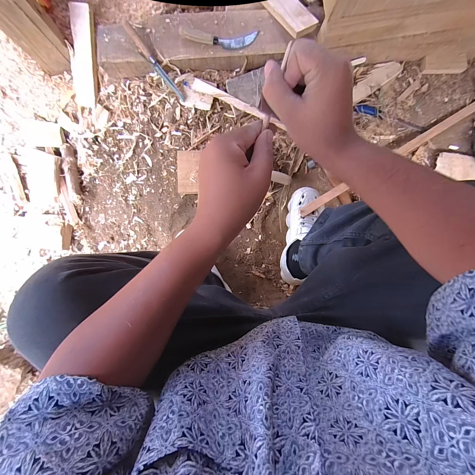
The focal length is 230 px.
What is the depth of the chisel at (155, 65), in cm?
61.5
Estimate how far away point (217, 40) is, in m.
0.599
